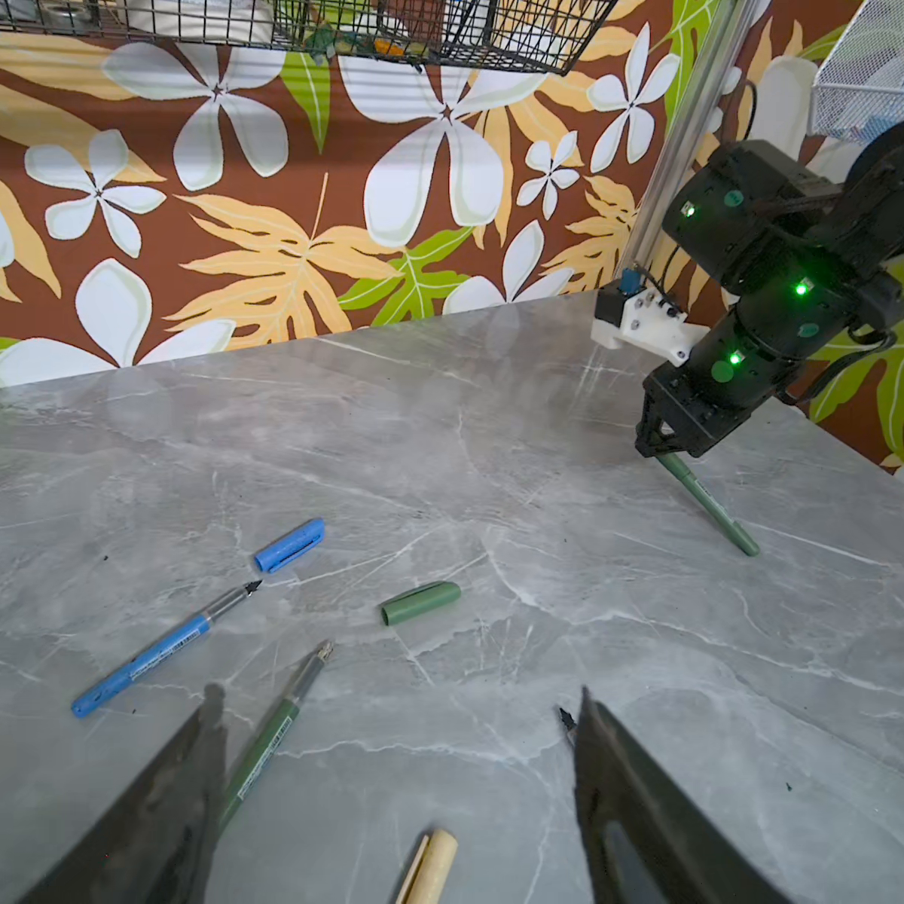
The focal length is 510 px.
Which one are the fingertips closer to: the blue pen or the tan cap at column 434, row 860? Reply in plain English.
The tan cap is the closer one.
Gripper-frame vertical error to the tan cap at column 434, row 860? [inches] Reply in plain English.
The up/down move of the end effector in its own frame that lines it up with the tan cap at column 434, row 860 is 7.7 in down.
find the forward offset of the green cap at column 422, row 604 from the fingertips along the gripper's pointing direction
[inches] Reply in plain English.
8.1 in or so.
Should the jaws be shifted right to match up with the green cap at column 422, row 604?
Yep
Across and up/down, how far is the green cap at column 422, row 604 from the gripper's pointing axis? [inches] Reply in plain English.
It's 0.7 in to the right and 6.4 in down.
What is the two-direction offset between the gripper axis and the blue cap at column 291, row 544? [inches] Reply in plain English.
Aligning the claw with the blue cap at column 291, row 544 in the gripper's own frame takes 3.1 in to the left and 5.6 in down.
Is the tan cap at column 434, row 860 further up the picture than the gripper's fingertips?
Nope.
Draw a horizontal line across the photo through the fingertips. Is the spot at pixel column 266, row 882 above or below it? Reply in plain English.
The spot at pixel column 266, row 882 appears below the fingertips in the photo.
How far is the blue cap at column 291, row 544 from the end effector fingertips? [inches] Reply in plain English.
About 11.4 in.
